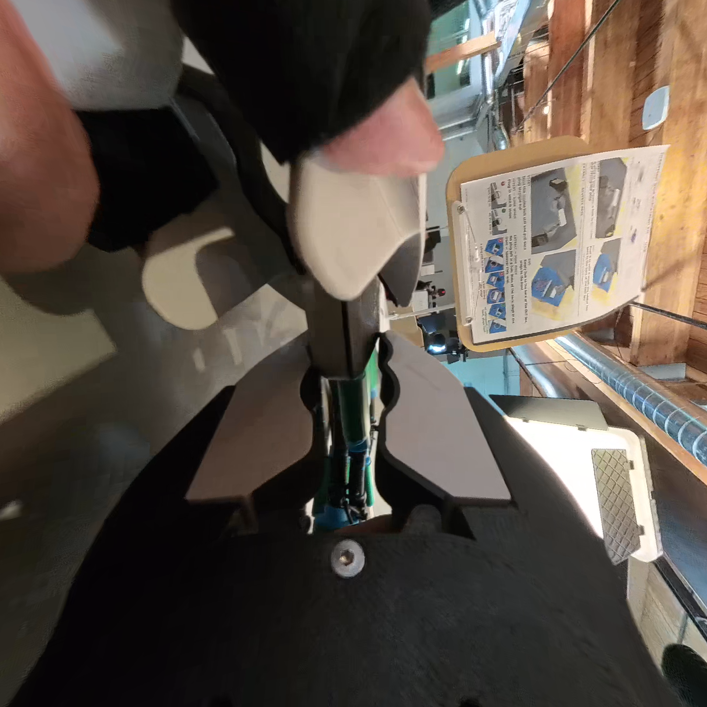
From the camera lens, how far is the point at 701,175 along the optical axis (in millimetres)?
2392

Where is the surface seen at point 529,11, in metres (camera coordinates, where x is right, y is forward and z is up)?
(2.121, 3.578, 4.129)

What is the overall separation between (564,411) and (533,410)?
0.232 ft

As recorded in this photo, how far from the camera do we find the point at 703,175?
238.8cm

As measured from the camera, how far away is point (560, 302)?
0.549 m

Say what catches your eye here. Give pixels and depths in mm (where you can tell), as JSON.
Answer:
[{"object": "wooden clipboard", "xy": [478, 172], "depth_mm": 486}, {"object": "green cable", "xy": [352, 405]}]

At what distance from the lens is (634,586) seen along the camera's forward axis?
3819 mm

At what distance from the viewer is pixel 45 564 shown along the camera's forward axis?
8.2 centimetres

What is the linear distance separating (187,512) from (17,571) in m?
0.060

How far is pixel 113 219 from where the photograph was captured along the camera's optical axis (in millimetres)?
70

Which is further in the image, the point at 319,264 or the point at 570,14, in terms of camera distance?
the point at 570,14

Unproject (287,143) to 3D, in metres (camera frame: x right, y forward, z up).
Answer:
(-0.010, 0.045, 0.032)

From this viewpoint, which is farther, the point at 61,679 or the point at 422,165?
the point at 422,165

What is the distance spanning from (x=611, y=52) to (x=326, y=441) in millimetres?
5163

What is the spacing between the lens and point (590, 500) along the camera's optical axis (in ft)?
1.765

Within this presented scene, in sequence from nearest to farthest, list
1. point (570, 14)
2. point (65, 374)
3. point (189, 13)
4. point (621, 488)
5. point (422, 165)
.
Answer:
point (189, 13) < point (422, 165) < point (65, 374) < point (621, 488) < point (570, 14)

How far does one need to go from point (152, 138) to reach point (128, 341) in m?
0.071

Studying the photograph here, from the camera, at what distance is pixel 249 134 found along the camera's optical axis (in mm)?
84
